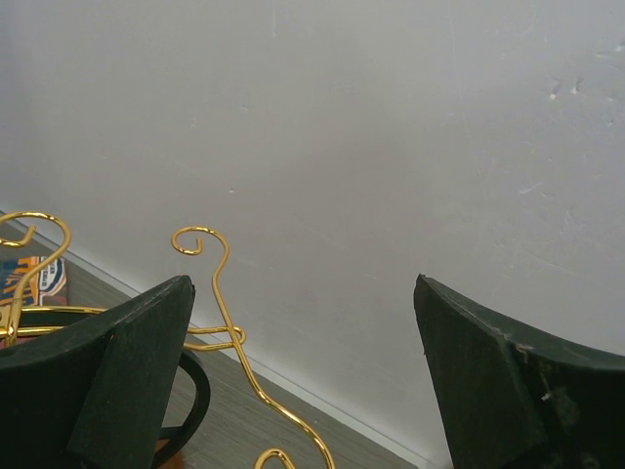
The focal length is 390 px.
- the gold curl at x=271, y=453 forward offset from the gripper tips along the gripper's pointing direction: 1.3 centimeters.
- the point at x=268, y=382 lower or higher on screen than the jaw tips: Lower.
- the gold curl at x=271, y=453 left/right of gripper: Left.
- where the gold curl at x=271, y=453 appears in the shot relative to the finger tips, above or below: Below.
